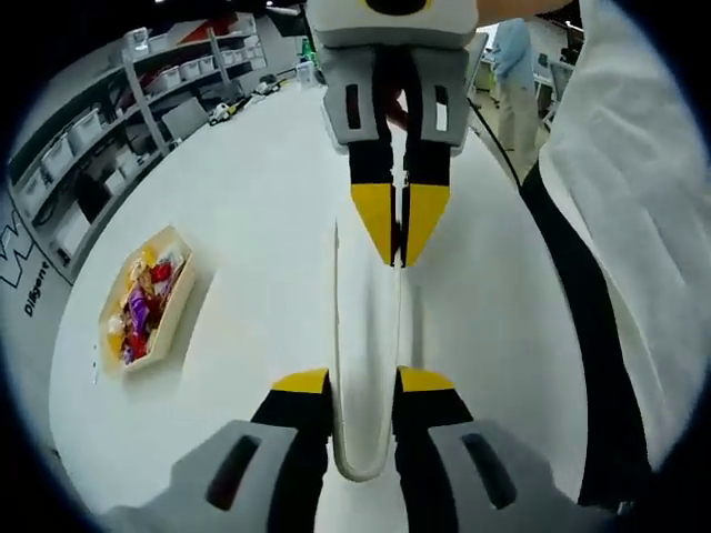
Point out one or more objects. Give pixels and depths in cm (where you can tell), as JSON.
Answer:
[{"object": "white shirt", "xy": [633, 168]}, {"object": "white table", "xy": [246, 221], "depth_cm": 25.9}]

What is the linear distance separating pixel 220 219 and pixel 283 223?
113 millimetres

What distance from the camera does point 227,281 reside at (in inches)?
8.15

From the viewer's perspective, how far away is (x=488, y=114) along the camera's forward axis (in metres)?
2.36

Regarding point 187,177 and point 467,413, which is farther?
point 187,177

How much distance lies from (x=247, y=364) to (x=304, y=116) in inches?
22.91

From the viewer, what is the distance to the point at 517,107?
1227 mm

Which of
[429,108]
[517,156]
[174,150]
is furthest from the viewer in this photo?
[517,156]

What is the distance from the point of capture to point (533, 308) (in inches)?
5.78

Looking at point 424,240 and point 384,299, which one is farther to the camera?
point 384,299

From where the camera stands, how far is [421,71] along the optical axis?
0.294ft

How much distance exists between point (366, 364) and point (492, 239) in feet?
0.51

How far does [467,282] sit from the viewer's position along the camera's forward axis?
0.561 feet

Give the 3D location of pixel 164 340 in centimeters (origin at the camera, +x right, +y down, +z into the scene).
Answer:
(-17.8, 6.8, 15.1)

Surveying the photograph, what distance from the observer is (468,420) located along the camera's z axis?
0.198 ft

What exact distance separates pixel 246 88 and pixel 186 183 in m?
2.73

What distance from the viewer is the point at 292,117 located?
0.52 meters

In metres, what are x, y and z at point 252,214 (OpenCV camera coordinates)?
(-0.133, -0.063, 0.266)
